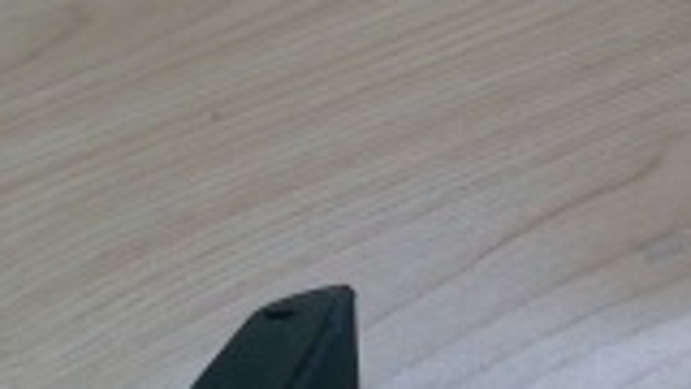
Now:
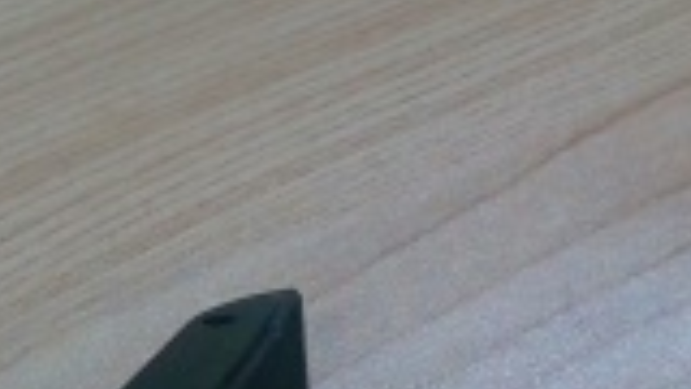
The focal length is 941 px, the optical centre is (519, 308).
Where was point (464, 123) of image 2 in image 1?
[427, 226]
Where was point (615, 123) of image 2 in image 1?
[532, 229]
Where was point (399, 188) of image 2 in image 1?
[383, 273]
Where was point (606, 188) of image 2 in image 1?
[526, 275]
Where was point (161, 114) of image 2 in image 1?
[208, 215]
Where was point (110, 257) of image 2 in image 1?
[180, 320]
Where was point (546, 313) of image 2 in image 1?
[486, 362]
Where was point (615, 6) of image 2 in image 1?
[532, 141]
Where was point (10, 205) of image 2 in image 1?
[102, 281]
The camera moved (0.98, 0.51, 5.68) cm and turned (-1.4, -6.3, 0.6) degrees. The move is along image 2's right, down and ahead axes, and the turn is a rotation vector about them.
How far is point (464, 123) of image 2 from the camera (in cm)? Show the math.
In image 1: (427, 226)
Lens distortion: small
Corrected for the turn = (427, 226) rotated by (1.4, 6.3, -0.6) degrees = (530, 204)
Disparity in y = 204 − 123 = 81 px
Pixels from centre = 204 − 308 = -104 px
Depth = (focal length × move down − pixels from centre × move ahead) ÷ disparity = (941 × 0.51 − (-104) × 5.68) ÷ 81 = (479.91 − (-590.72)) ÷ 81 = 1070.63 ÷ 81 = 13.2 cm
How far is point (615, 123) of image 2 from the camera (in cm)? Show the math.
In image 1: (532, 229)
Lens distortion: small
Corrected for the turn = (532, 229) rotated by (1.4, 6.3, -0.6) degrees = (635, 204)
Disparity in y = 204 − 123 = 81 px
Pixels from centre = 204 − 308 = -104 px
Depth = (focal length × move down − pixels from centre × move ahead) ÷ disparity = (941 × 0.51 − (-104) × 5.68) ÷ 81 = (479.91 − (-590.72)) ÷ 81 = 1070.63 ÷ 81 = 13.2 cm
